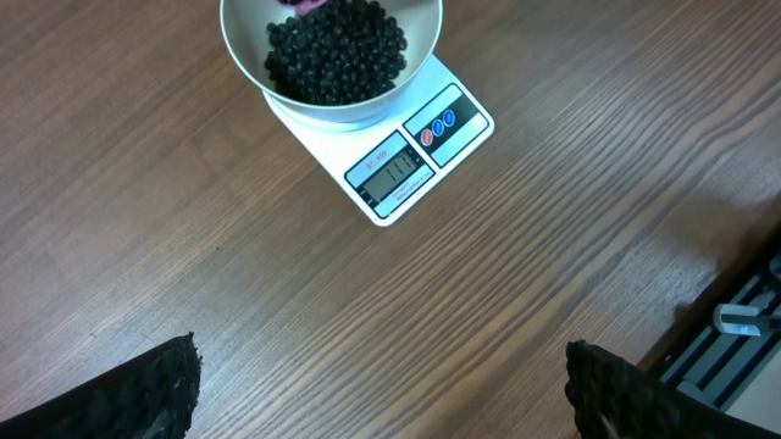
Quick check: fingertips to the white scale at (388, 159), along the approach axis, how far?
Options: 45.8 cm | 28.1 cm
28.1 cm
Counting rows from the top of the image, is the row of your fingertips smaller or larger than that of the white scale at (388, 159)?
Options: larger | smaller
larger
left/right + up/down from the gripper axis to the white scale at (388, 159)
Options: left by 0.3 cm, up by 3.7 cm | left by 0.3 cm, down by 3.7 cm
left by 0.3 cm, down by 3.7 cm
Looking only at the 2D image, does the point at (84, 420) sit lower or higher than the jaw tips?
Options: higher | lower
lower
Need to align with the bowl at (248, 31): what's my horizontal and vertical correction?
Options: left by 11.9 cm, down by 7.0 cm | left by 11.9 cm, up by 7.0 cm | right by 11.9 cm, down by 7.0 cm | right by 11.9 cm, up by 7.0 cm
left by 11.9 cm, up by 7.0 cm
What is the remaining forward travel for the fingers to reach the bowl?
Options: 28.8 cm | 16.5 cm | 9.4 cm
28.8 cm
